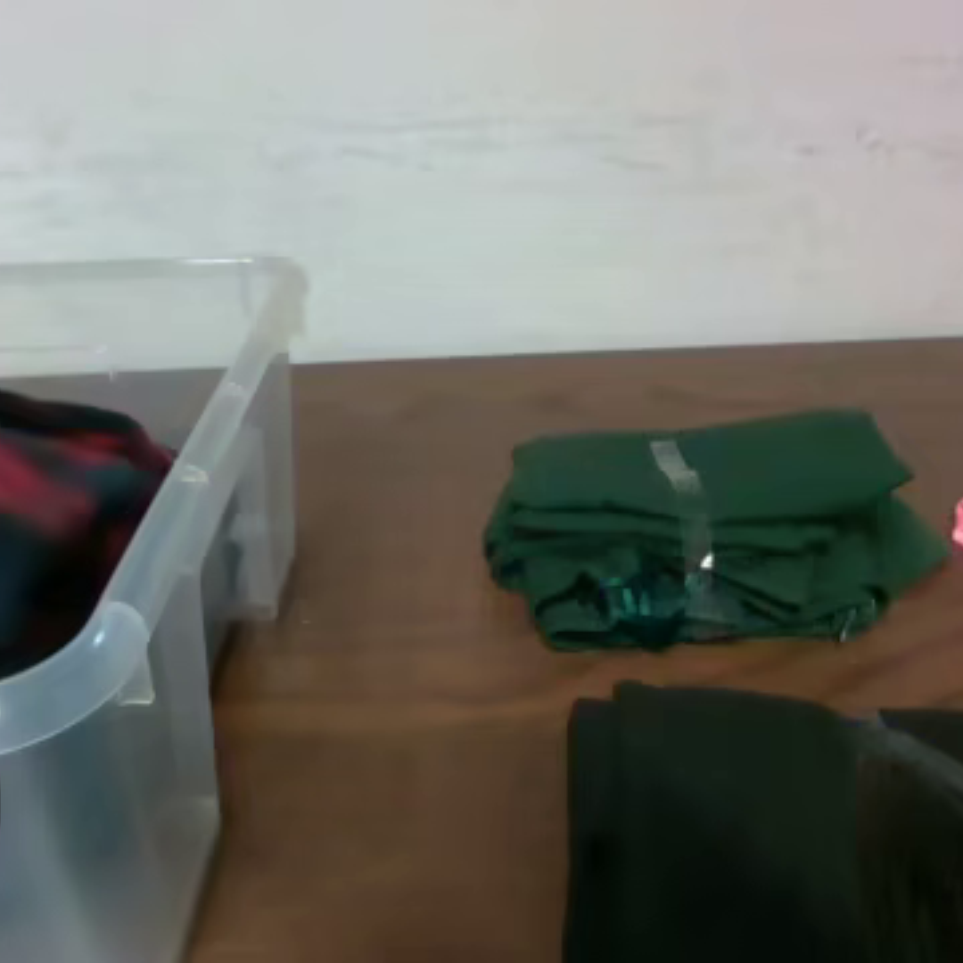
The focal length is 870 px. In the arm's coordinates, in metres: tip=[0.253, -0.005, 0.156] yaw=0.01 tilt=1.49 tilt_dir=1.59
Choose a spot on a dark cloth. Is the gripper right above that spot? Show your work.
Dark cloth: at (715, 806)
Going straight down, the gripper lands: below the image
Error right in the image ≈ 0.076 m
Error up in the image ≈ 0.113 m
Image right, in the arm's axes = (cos(yaw), sin(yaw)) = (cos(0.01), sin(0.01)) = (1.000, 0.010)
Image up, in the arm's axes = (-sin(yaw), cos(yaw)) = (-0.010, 1.000)
Move = error right × image right + error up × image up = 0.076 × (1.000, 0.010) + 0.113 × (-0.010, 1.000) = (0.075, 0.114) m
Target = tip + move = (0.253, -0.005) + (0.075, 0.114) = (0.328, 0.109) m
Distance to move = √(0.075² + 0.114²) = 0.136 m
Lined up (within 0.02 m)? 0.136 ≥ 0.02, so no
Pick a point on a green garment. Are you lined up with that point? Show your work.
Green garment: at (822, 547)
Going straight down, the gripper lands: below the image
Error right in the image ≈ 0.150 m
Error up in the image ≈ 0.228 m
Image right, in the arm's axes = (cos(yaw), sin(yaw)) = (cos(0.01), sin(0.01)) = (1.000, 0.010)
Image up, in the arm's axes = (-sin(yaw), cos(yaw)) = (-0.010, 1.000)
Move = error right × image right + error up × image up = 0.150 × (1.000, 0.010) + 0.228 × (-0.010, 1.000) = (0.148, 0.230) m
Target = tip + move = (0.253, -0.005) + (0.148, 0.230) = (0.401, 0.225) m
Distance to move = √(0.148² + 0.230²) = 0.274 m
Lined up (within 0.02 m)? 0.274 ≥ 0.02, so no
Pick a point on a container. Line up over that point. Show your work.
Container: at (151, 338)
Going straight down, the gripper lands: below the image
Error right in the image ≈ -0.129 m
Error up in the image ≈ 0.308 m
Image right, in the arm's axes = (cos(yaw), sin(yaw)) = (cos(0.01), sin(0.01)) = (1.000, 0.010)
Image up, in the arm's axes = (-sin(yaw), cos(yaw)) = (-0.010, 1.000)
Move = error right × image right + error up × image up = -0.129 × (1.000, 0.010) + 0.308 × (-0.010, 1.000) = (-0.132, 0.307) m
Target = tip + move = (0.253, -0.005) + (-0.132, 0.307) = (0.121, 0.302) m
Distance to move = √((-0.132)² + 0.307²) = 0.334 m
Lined up to begin with (within 0.02 m)? 0.334 ≥ 0.02, so no
